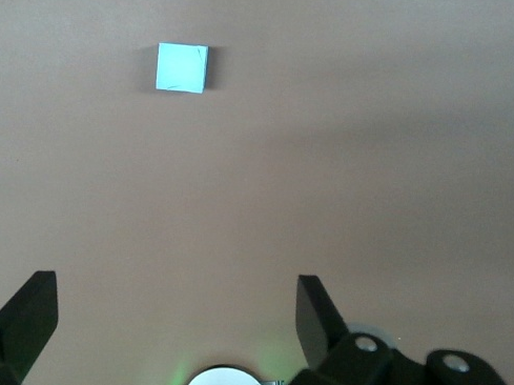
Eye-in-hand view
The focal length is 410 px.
breadth of the blue block ... 0.067 metres.
